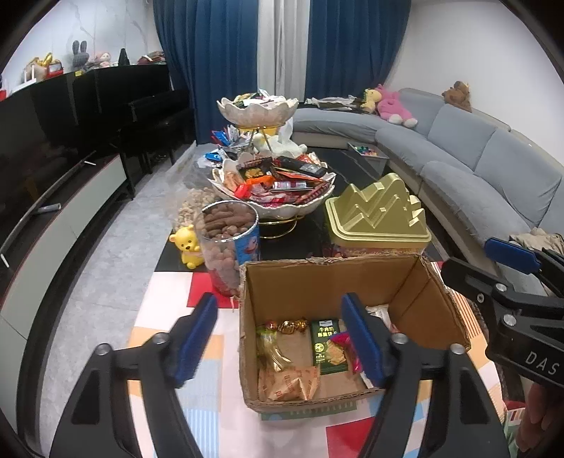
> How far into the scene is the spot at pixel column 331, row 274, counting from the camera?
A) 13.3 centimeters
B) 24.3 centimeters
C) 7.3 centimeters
B
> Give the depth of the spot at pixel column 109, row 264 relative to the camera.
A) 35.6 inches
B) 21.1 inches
A
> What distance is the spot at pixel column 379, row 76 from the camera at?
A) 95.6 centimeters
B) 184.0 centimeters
B
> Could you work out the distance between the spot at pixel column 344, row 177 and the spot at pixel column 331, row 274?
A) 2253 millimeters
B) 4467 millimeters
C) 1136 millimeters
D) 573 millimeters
D
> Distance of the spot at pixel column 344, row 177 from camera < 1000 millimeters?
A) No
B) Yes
B
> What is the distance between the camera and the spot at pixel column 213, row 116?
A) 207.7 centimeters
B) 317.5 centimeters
A
